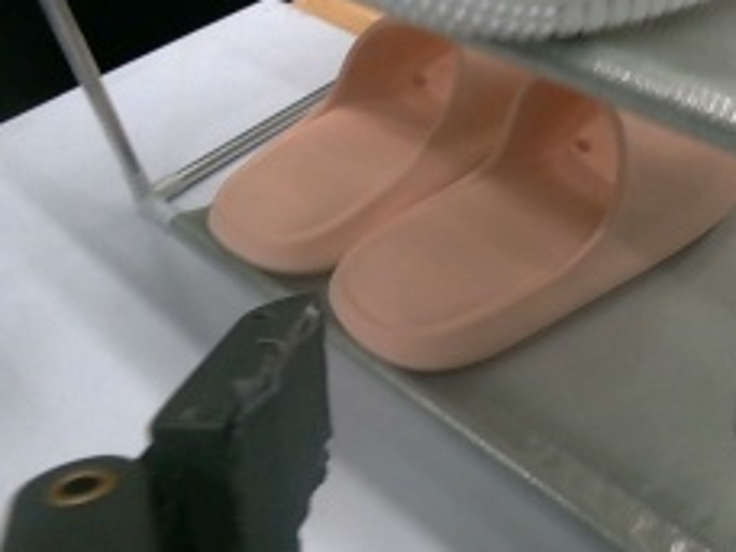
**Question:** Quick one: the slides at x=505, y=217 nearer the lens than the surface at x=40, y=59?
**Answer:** yes

